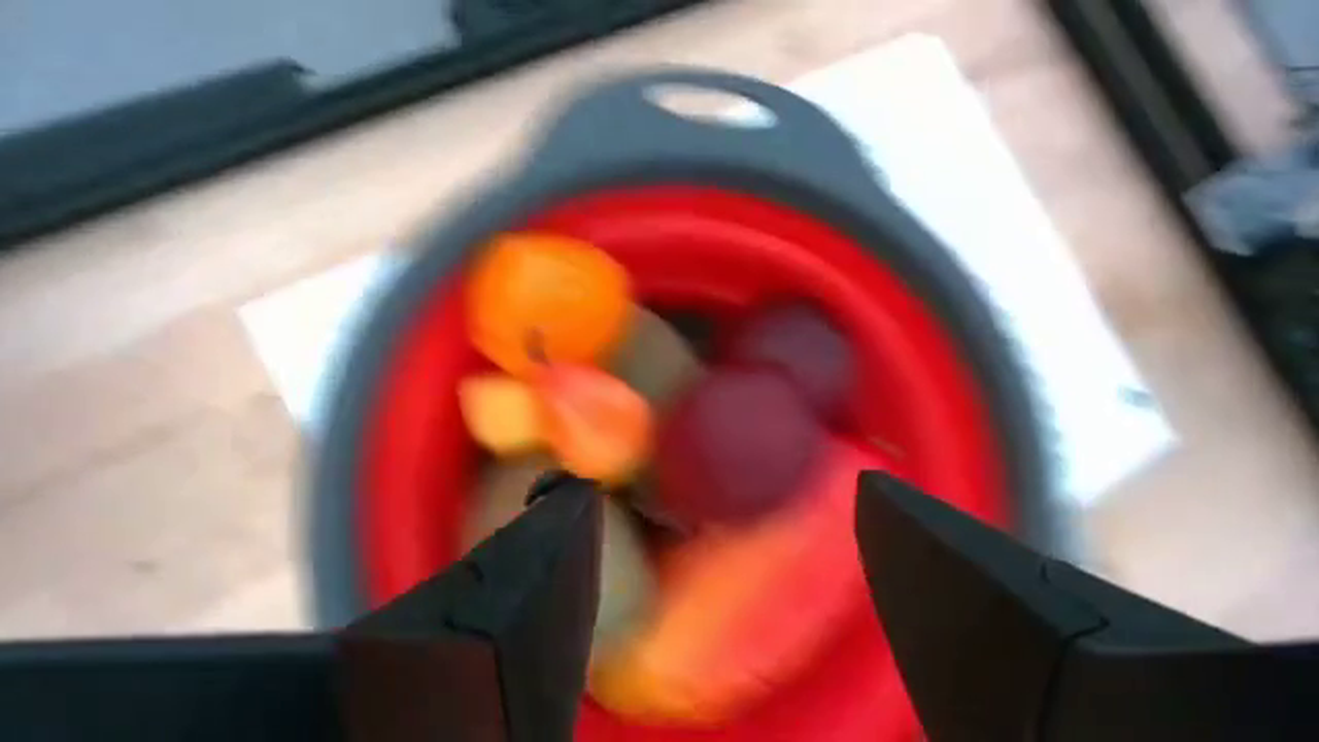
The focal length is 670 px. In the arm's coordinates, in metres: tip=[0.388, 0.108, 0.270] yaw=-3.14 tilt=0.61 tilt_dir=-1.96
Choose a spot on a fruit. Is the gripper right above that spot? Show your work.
Fruit: pixel (681, 421)
Going straight down, the gripper lands at: (624, 506)
Gap right in the picture ≈ 0.011 m
Gap up in the picture ≈ 0.022 m
Picture right, in the arm's axes = (cos(yaw), sin(yaw)) = (cos(-3.14), sin(-3.14)) = (-1.000, -0.002)
Picture up, in the arm's axes = (-sin(yaw), cos(yaw)) = (0.002, -1.000)
Move = gap right × picture right + gap up × picture up = 0.011 × (-1.000, -0.002) + 0.022 × (0.002, -1.000) = (-0.011, -0.022) m
New position = tip + move = (0.388, 0.108) + (-0.011, -0.022) = (0.377, 0.086) m
Length of the move = √((-0.011)² + (-0.022)²) = 0.025 m
Lined up (within 0.02 m)? 0.025 ≥ 0.02, so no
